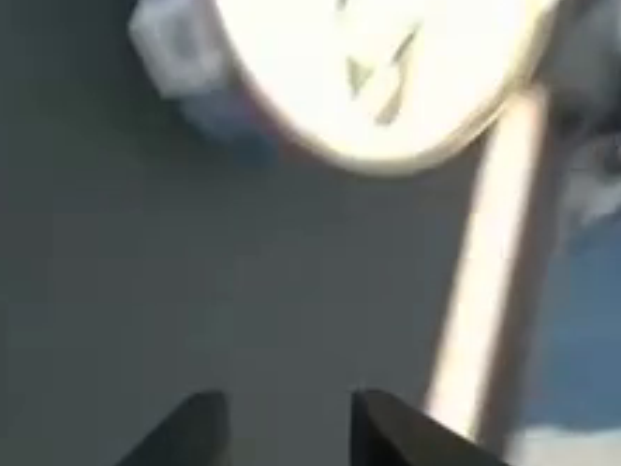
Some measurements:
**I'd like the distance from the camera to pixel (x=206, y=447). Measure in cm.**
~8.4 cm.

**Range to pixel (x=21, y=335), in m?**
~0.187 m.

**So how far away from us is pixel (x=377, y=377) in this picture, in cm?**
~24.5 cm.

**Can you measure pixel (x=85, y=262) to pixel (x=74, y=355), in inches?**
~0.8 in.

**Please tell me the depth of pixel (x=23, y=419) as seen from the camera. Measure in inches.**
~7.4 in.

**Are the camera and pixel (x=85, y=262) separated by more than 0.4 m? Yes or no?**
No.

